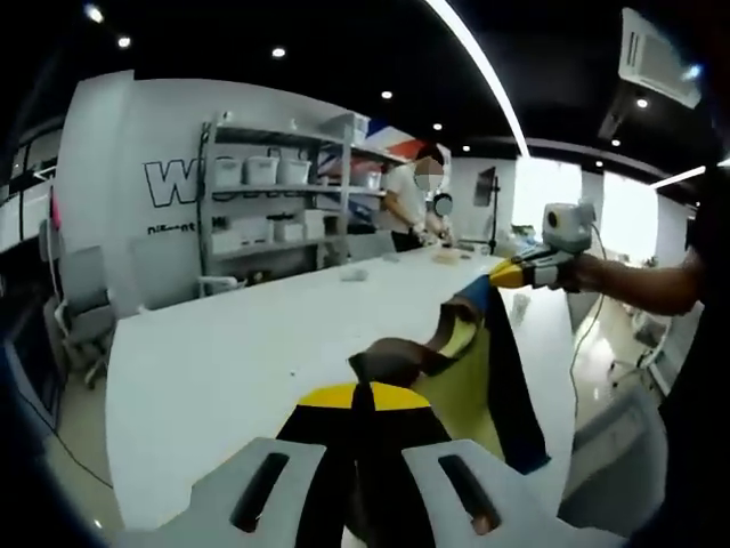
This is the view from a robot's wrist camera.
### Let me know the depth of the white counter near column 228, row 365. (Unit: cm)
47.6 cm

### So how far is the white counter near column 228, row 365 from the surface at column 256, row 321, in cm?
23.1 cm

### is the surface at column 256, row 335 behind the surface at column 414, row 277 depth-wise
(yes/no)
no

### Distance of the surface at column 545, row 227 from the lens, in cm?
28.2 cm

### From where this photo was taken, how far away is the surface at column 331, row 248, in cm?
316.9 cm

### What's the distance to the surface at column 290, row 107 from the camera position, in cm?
241.1 cm

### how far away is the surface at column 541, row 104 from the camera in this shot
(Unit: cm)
227.6 cm

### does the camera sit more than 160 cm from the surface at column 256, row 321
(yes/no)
no

